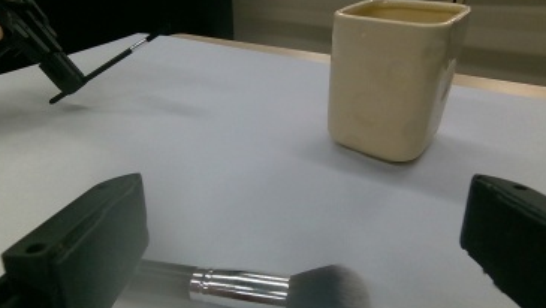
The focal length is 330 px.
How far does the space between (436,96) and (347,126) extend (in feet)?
0.22

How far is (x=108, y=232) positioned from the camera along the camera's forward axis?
2.64 inches

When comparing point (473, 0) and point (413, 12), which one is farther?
point (473, 0)

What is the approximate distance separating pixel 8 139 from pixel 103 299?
350mm

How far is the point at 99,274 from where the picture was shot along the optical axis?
0.210 feet

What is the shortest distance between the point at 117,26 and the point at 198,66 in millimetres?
795

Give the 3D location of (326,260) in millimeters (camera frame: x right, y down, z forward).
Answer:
(32, 63, 189)

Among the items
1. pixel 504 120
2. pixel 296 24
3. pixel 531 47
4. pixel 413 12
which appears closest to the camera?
pixel 413 12

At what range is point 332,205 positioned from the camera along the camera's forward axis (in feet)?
0.74

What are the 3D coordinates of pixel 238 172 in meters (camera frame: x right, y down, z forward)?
(-0.028, 0.015, 0.263)

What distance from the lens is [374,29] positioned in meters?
0.22

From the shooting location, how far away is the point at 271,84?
415 mm

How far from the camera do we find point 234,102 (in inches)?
14.76

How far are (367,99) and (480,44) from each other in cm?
133.4

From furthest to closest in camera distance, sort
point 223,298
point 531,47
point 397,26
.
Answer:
point 531,47 > point 397,26 > point 223,298

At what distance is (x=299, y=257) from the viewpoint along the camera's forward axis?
0.626ft

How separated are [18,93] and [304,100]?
0.38m

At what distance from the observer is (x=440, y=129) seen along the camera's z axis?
0.31m

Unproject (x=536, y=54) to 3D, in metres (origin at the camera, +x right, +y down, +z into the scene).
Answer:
(0.968, -0.365, 1.195)

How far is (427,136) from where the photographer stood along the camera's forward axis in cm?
25.2

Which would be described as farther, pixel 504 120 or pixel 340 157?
pixel 504 120

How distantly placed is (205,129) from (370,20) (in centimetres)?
18.2

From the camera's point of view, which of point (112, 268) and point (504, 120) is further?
point (504, 120)
